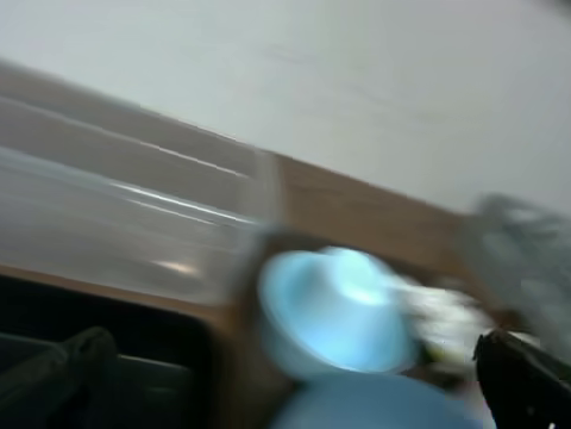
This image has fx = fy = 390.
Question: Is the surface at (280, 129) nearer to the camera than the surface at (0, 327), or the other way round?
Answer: The surface at (0, 327)

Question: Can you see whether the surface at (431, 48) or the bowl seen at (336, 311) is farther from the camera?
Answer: The surface at (431, 48)

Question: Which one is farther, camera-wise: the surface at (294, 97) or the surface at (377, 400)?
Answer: The surface at (294, 97)

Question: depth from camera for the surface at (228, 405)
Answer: 25.7 cm

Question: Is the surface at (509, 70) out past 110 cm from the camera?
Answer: No

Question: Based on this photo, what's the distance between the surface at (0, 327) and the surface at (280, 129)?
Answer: 46.0 cm

